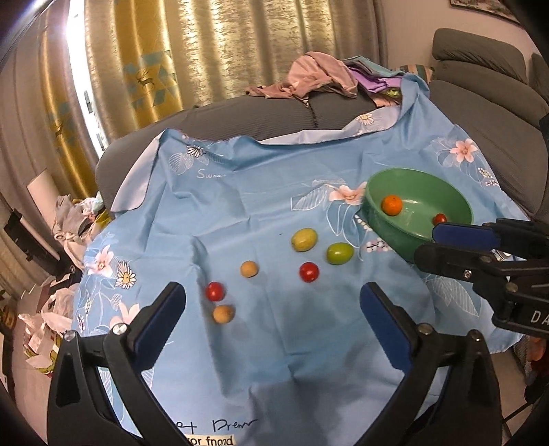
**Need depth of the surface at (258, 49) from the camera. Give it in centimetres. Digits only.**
76.9

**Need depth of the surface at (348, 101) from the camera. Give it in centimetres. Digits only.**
63.5

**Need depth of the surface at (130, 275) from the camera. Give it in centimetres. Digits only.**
32.8

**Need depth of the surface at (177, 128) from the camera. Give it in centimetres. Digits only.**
53.6

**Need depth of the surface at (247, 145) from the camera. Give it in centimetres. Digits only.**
57.9

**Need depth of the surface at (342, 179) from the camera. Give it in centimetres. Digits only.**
46.8

